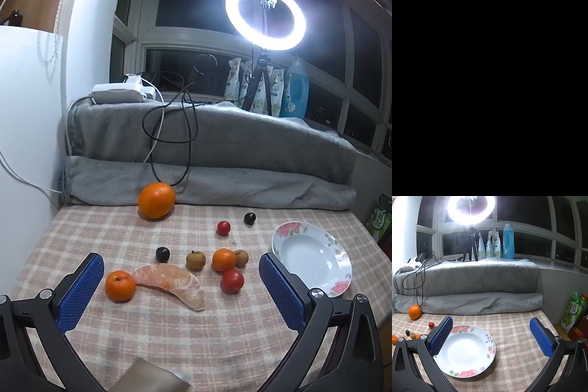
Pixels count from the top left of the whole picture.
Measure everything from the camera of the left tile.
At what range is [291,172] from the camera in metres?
0.446

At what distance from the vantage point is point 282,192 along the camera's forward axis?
425mm

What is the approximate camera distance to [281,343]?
162 millimetres

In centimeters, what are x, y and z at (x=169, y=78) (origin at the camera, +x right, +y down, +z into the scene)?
(-15.1, -73.0, 97.4)

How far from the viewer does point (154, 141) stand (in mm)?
382

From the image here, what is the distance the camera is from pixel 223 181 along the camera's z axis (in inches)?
15.60

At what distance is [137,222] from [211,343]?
0.246 metres

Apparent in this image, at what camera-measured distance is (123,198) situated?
14.42 inches

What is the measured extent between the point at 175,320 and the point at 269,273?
6.31 inches

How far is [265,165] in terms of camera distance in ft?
1.417

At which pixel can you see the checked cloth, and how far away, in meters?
[185, 331], 0.176 meters

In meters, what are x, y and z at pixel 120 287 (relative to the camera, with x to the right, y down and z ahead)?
(-0.090, 0.111, 0.191)

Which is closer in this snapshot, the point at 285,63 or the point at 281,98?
the point at 281,98

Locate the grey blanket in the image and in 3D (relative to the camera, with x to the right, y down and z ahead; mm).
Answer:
[216, 151], at (45, -100, 405)

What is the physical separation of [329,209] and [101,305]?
59.2 cm

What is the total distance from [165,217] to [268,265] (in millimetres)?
281

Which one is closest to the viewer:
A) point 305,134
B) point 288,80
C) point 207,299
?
point 207,299

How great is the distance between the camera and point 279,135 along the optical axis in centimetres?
39.2

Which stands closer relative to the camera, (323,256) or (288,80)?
(323,256)
